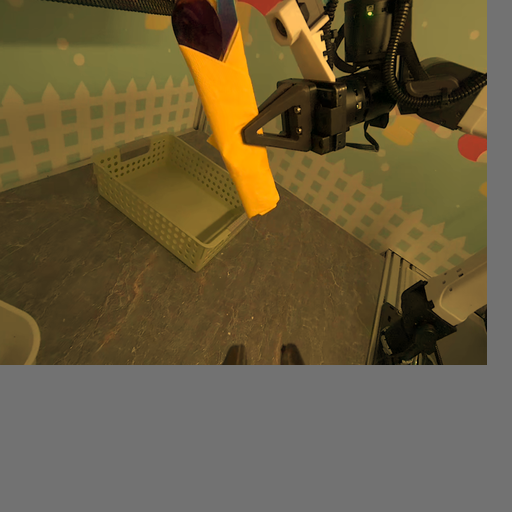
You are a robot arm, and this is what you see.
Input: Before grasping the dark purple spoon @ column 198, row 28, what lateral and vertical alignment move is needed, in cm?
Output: left: 5.2, then up: 11.4
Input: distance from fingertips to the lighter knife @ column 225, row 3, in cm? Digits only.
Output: 25.3
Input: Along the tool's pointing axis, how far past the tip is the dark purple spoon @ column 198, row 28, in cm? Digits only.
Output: 20.8
